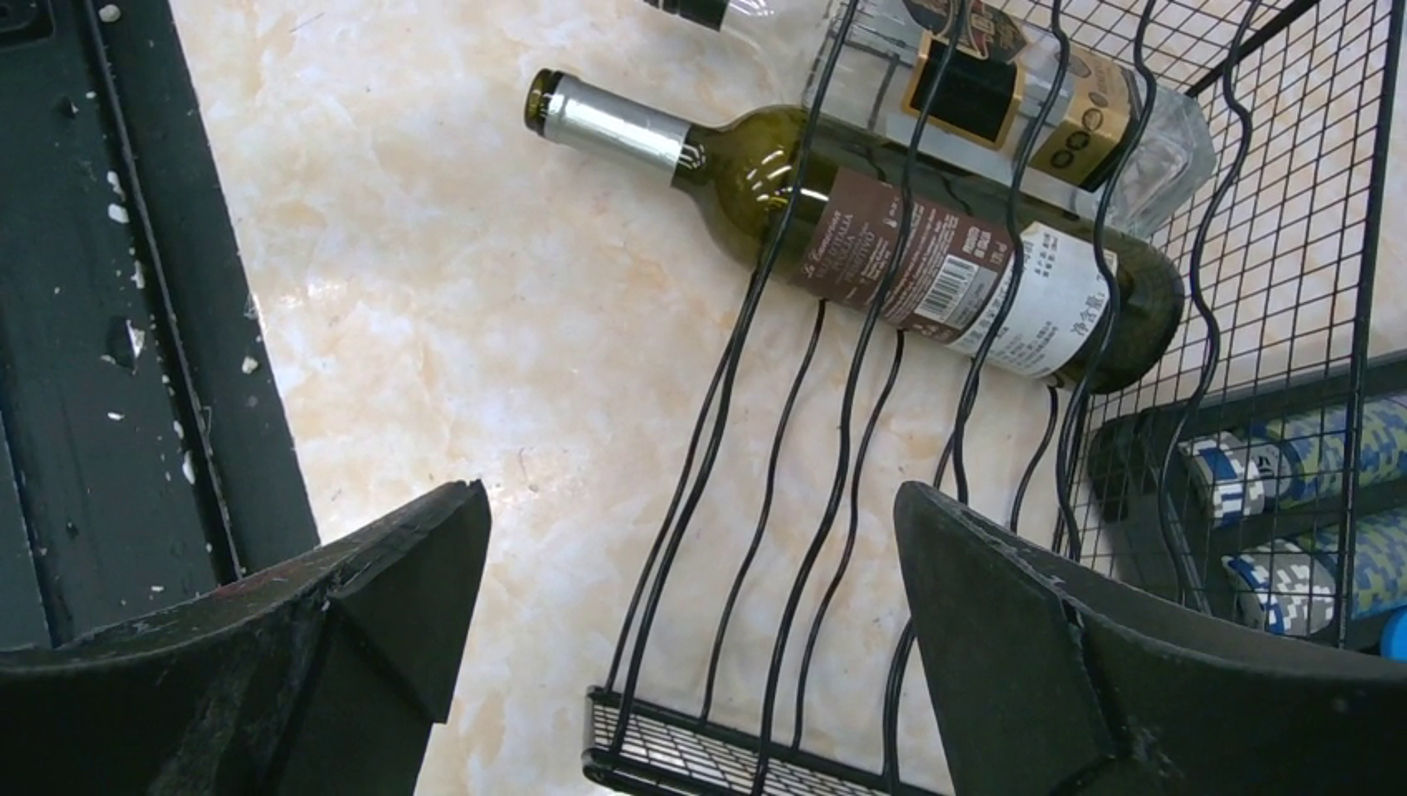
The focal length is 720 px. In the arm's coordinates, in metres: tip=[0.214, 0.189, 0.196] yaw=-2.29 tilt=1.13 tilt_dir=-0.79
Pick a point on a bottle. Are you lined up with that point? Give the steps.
Bottle: pixel (725, 165)
Where the gripper would land, going straight down: (629, 549)
Gap right in the picture ≈ 0.033 m
Gap up in the picture ≈ 0.155 m
Picture right, in the arm's axes = (cos(yaw), sin(yaw)) = (cos(-2.29), sin(-2.29)) = (-0.659, -0.752)
Picture up, in the arm's axes = (-sin(yaw), cos(yaw)) = (0.752, -0.659)
Move = gap right · picture right + gap up · picture up = 0.033 · (-0.659, -0.752) + 0.155 · (0.752, -0.659) = (0.095, -0.127) m
Goal = tip + move = (0.214, 0.189) + (0.095, -0.127) = (0.309, 0.062) m
Length of the move = √(0.095² + (-0.127)²) = 0.159 m
Lined up (within 0.02 m)? 0.159 ≥ 0.02, so no
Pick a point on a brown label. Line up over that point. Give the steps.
Brown label: pixel (1077, 156)
Where the gripper would land, going straight down: (629, 549)
Gap right in the picture ≈ 0.196 m
Gap up in the picture ≈ 0.173 m
Picture right, in the arm's axes = (cos(yaw), sin(yaw)) = (cos(-2.29), sin(-2.29)) = (-0.659, -0.752)
Picture up, in the arm's axes = (-sin(yaw), cos(yaw)) = (0.752, -0.659)
Move = gap right · picture right + gap up · picture up = 0.196 · (-0.659, -0.752) + 0.173 · (0.752, -0.659) = (0.001, -0.261) m
Goal = tip + move = (0.214, 0.189) + (0.001, -0.261) = (0.215, -0.072) m
Length of the move = √(0.001² + (-0.261)²) = 0.261 m
Already lined up (within 0.02 m)? 0.261 ≥ 0.02, so no
